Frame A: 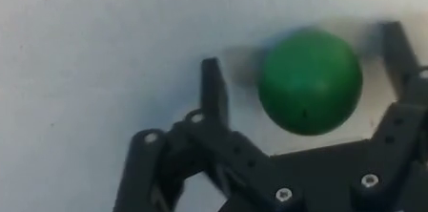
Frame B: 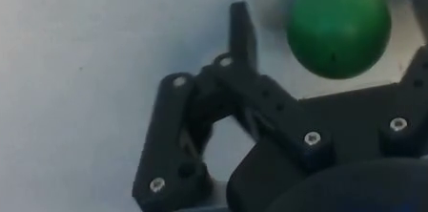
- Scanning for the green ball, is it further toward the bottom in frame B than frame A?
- No
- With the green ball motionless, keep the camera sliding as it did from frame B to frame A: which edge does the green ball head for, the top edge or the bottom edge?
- The bottom edge
